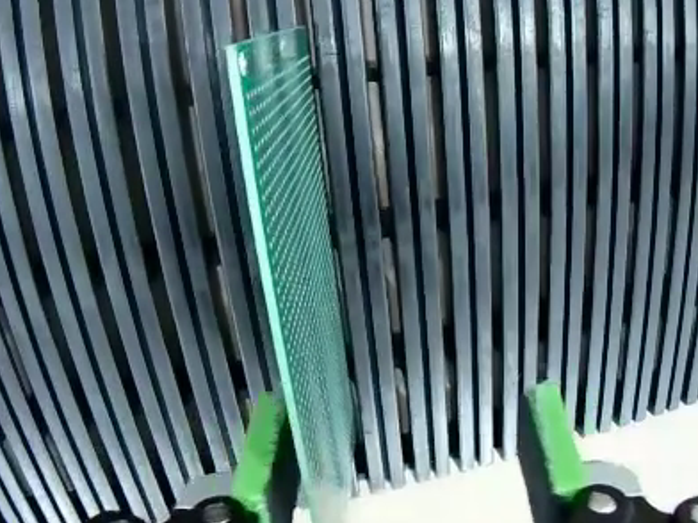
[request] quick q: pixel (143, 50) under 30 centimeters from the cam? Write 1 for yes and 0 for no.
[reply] 1
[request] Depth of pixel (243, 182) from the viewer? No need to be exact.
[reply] roughly 16 centimeters
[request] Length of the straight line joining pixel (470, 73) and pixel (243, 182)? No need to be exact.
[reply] roughly 7 centimeters
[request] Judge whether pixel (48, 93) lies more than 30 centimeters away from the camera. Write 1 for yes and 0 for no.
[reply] 0
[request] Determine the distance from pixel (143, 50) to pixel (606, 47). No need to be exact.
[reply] roughly 13 centimeters
